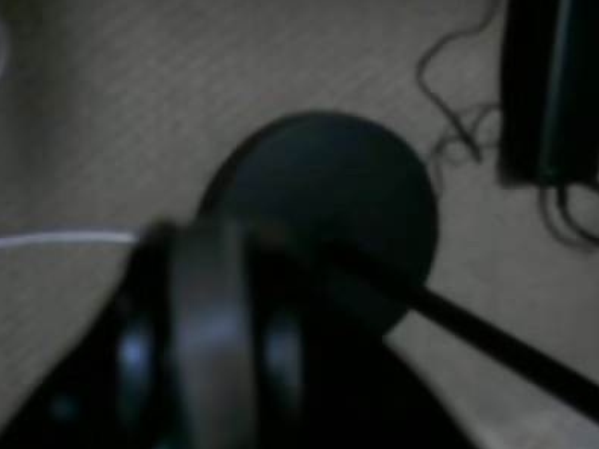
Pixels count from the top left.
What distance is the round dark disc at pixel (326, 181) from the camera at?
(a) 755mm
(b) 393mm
(b)
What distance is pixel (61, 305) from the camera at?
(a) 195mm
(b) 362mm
(b)
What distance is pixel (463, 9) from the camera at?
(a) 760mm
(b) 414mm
(b)
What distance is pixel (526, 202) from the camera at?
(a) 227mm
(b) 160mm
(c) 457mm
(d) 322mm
(c)
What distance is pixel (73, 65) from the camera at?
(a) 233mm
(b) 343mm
(b)
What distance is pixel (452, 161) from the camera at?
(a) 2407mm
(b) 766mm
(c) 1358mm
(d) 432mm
(d)
